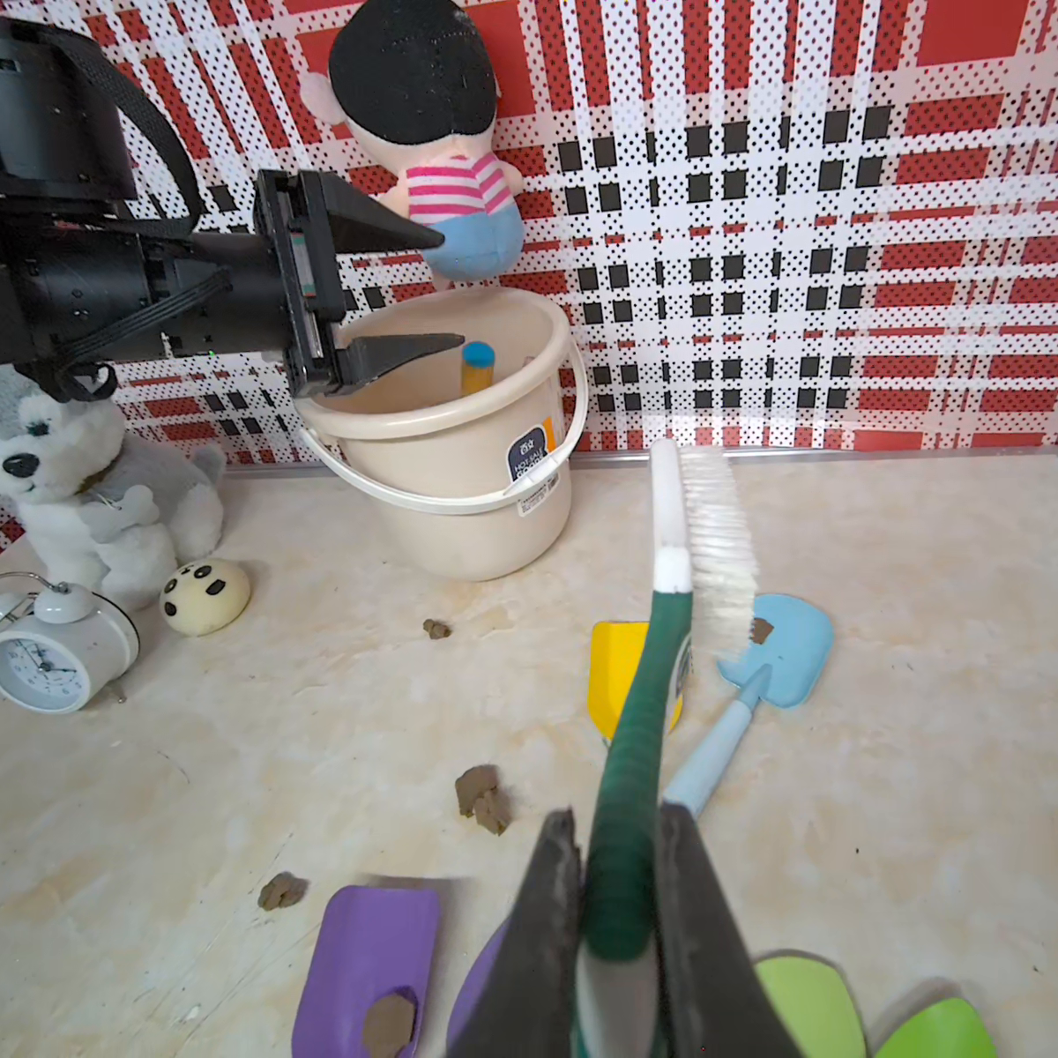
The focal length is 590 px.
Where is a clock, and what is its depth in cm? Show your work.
Location: (63, 644)
Opposite edges: (38, 711), (68, 585)
Size in pixels = sqrt((68 - 38)^2 + (711 - 585)^2) = 130 px
Physical size: about 10.1 cm
Depth = focal length * physical size / size in pixels = 590 * 10.1 / 130 = 45.8 cm
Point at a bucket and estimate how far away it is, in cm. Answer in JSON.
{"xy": [457, 460], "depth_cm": 42.0}
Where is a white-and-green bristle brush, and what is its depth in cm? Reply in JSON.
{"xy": [704, 548], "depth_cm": 15.9}
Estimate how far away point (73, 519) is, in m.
0.503
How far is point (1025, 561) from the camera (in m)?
0.483
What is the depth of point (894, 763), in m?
0.378
